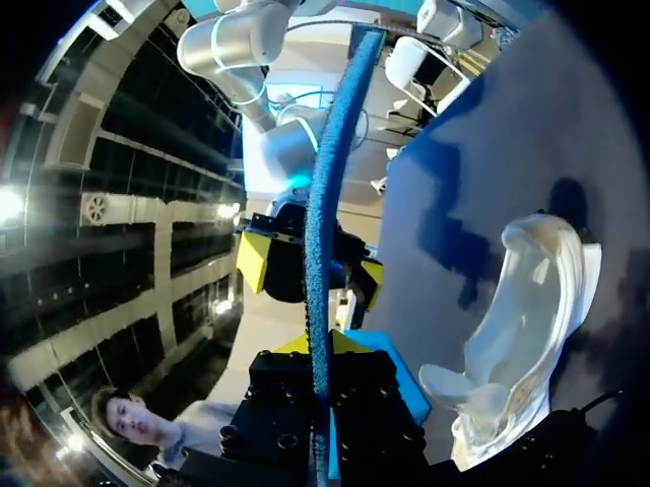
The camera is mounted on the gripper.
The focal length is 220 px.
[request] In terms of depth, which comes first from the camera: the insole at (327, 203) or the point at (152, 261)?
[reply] the insole at (327, 203)
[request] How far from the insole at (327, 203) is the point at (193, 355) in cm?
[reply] 647 cm
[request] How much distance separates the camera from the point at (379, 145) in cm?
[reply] 193 cm
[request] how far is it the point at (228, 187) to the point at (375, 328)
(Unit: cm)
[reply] 563 cm
